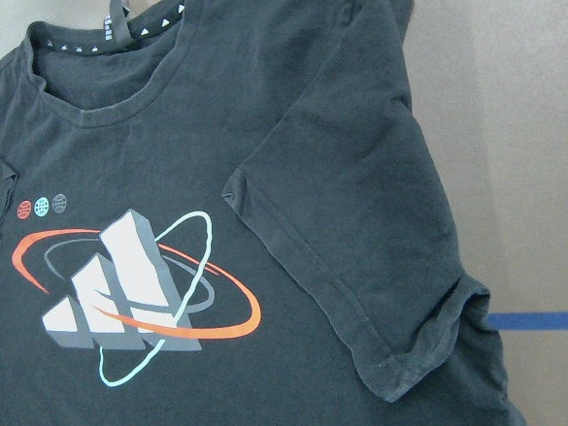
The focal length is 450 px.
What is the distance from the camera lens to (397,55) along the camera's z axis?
0.270 metres

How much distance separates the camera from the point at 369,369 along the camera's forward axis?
0.264 metres

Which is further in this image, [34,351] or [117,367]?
[34,351]

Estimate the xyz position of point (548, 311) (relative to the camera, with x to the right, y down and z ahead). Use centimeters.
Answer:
(14.7, 5.5, 25.4)

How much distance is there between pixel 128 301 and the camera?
0.367 m

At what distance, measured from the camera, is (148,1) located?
0.386m

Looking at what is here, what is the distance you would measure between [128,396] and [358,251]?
0.223 metres

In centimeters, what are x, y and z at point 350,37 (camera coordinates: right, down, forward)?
(4.3, -11.3, 28.7)

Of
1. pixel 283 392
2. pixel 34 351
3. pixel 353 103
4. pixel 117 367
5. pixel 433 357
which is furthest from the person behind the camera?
pixel 34 351

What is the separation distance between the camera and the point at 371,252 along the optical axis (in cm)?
28.0

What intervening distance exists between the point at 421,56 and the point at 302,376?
22.6cm

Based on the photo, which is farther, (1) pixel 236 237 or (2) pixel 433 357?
(1) pixel 236 237

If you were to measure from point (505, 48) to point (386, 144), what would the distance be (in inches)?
3.63

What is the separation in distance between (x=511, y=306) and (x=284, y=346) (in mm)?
144

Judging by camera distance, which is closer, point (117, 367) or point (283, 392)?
point (283, 392)

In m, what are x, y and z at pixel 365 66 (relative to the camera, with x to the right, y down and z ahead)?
(0.051, -0.092, 0.281)

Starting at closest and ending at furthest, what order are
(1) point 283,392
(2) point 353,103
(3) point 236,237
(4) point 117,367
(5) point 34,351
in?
(2) point 353,103 < (1) point 283,392 < (3) point 236,237 < (4) point 117,367 < (5) point 34,351

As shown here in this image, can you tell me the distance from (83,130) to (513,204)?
13.56 inches

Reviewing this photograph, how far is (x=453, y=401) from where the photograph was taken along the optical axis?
0.870 ft

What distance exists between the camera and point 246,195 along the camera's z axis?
12.90 inches

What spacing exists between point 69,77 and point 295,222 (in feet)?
0.860

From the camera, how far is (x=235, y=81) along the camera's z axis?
34.0cm

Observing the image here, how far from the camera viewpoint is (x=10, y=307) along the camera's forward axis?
41.8 centimetres
